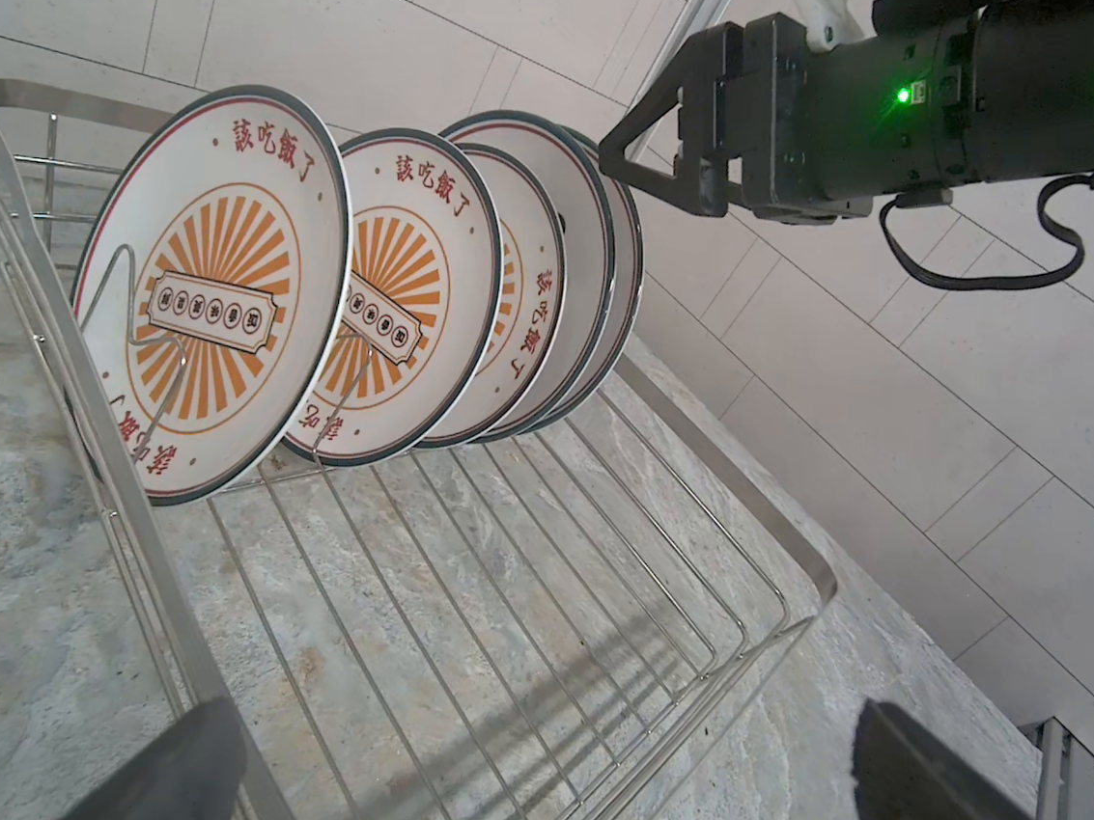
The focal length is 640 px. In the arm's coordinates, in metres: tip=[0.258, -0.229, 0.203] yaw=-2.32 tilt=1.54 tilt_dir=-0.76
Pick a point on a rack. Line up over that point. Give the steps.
Rack: pixel (489, 630)
Spot straight below the gripper: below the image
Error right in the image ≈ 0.071 m
Error up in the image ≈ 0.193 m
Image right, in the arm's axes = (cos(yaw), sin(yaw)) = (cos(-2.32), sin(-2.32)) = (-0.681, -0.732)
Image up, in the arm's axes = (-sin(yaw), cos(yaw)) = (0.732, -0.681)
Move = error right × image right + error up × image up = 0.071 × (-0.681, -0.732) + 0.193 × (0.732, -0.681) = (0.093, -0.183) m
Goal = tip + move = (0.258, -0.229) + (0.093, -0.183) = (0.351, -0.412) m
Length of the move = √(0.093² + (-0.183)²) = 0.205 m
Lined up before moving (within 0.02 m)? 0.205 ≥ 0.02, so no
